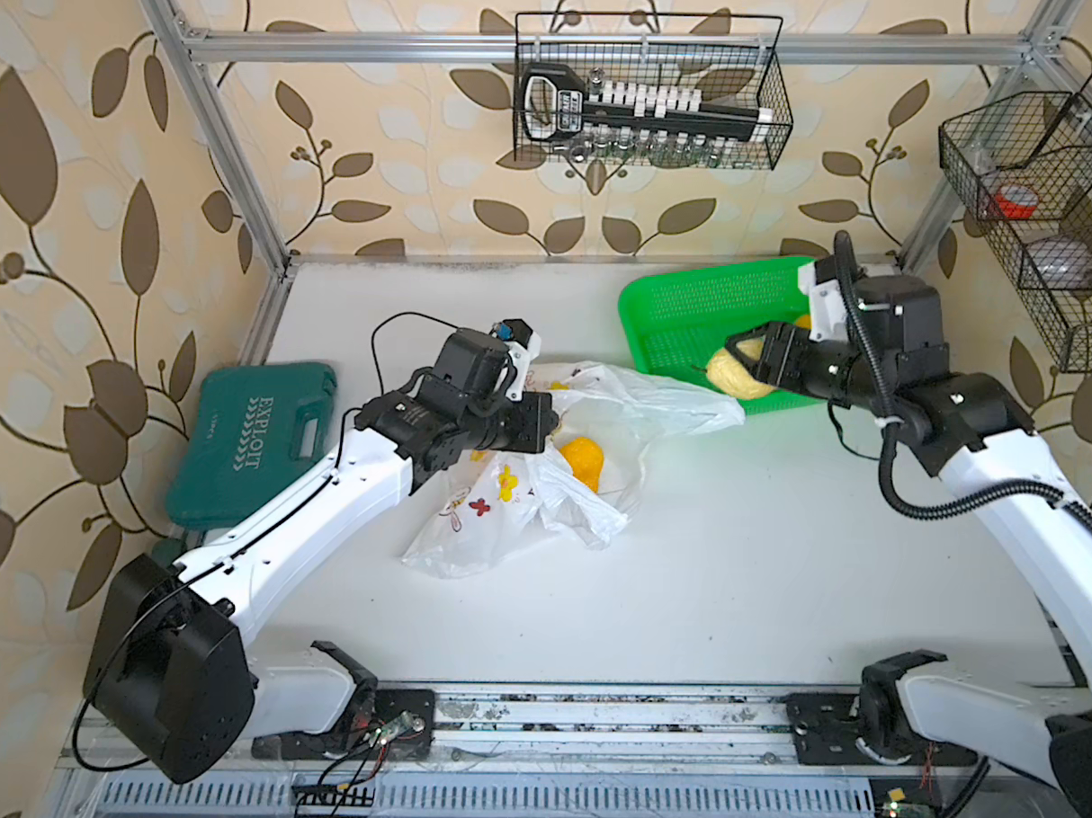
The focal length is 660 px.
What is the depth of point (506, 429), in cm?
69.7
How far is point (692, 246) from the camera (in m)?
1.25
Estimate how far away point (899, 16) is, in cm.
92.4
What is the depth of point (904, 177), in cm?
112.2
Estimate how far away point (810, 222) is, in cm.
120.5
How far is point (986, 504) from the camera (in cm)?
47.1
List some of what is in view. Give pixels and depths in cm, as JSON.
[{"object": "black white tool set", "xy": [559, 102], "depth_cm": 85.5}, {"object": "red tape roll", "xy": [1015, 201], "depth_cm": 82.8}]
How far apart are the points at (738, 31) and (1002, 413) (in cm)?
64.8
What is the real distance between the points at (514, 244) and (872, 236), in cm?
66.8
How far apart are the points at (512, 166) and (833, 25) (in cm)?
51.8
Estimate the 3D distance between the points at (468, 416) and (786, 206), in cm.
79.4
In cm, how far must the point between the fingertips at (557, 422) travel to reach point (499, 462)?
8.4
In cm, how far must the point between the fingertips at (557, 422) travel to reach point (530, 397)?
10.8
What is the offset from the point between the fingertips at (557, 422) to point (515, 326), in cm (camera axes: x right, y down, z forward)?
-4.7, -11.8, -6.6
